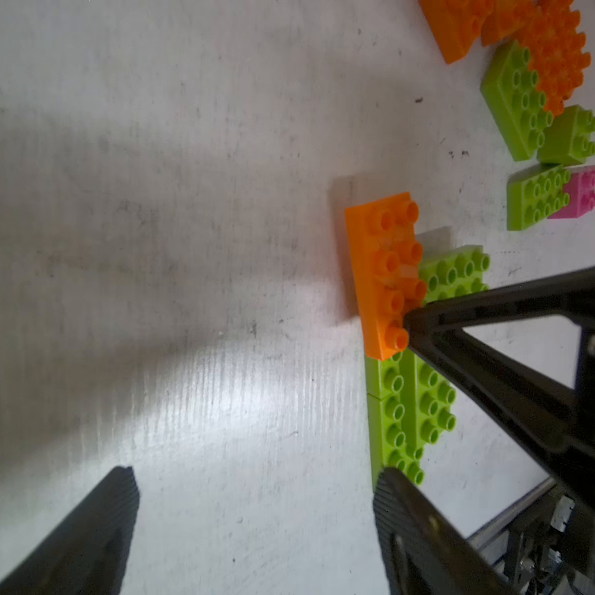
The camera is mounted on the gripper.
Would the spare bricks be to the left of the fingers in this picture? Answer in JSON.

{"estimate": false}

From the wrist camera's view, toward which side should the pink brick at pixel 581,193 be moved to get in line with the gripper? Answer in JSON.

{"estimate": "left"}

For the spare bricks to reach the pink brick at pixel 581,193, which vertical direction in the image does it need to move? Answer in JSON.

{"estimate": "down"}

